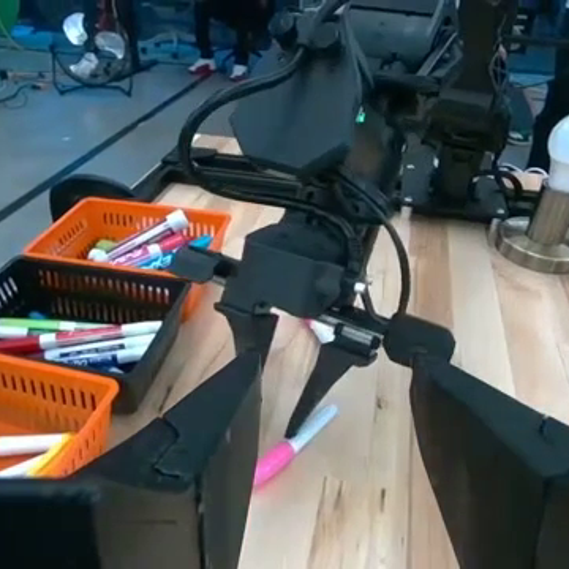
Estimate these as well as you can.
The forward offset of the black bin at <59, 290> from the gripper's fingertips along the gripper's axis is 305 millimeters.
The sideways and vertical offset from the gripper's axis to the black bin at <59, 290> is 207 millimeters left and 91 millimeters down.
